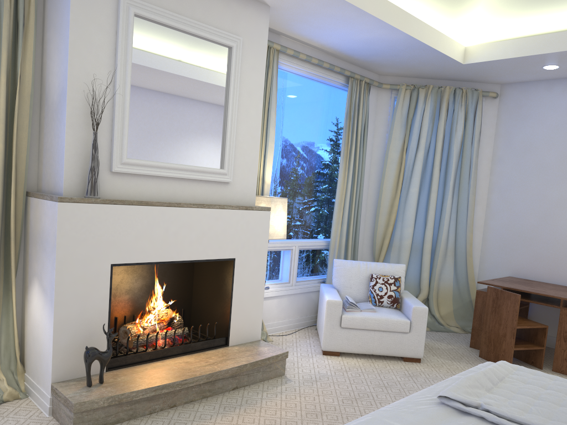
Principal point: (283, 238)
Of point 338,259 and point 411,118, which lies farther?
point 411,118

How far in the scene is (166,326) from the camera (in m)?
3.25

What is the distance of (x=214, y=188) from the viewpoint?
3215 millimetres

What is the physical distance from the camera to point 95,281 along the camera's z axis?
2621mm

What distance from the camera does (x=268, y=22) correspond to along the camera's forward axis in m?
3.36

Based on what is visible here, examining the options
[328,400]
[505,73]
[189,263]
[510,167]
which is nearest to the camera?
[328,400]

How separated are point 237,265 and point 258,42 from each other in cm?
152

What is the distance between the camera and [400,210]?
5007 millimetres

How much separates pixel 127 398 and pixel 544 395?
1.91 m

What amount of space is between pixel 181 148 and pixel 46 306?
3.88 feet

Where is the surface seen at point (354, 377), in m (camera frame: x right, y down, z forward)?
(0.50, 0.97, 3.43)

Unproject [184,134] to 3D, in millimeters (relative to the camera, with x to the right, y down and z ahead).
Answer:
(-607, -639, 2994)

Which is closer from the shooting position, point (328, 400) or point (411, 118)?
point (328, 400)

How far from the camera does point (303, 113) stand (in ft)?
14.4

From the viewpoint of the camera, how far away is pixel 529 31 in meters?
4.05

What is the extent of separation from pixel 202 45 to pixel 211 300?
168 centimetres

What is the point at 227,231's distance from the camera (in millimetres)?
3209

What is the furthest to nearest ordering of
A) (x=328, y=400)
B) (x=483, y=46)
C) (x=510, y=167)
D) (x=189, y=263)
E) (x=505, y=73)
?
(x=510, y=167), (x=505, y=73), (x=483, y=46), (x=189, y=263), (x=328, y=400)

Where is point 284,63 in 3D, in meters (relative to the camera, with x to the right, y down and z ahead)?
(0.01, -1.44, 4.03)

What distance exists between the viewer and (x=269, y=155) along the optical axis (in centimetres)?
392

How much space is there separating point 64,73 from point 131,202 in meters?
0.73

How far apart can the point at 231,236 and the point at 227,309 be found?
20.0 inches

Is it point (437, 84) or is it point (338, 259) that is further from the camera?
point (437, 84)
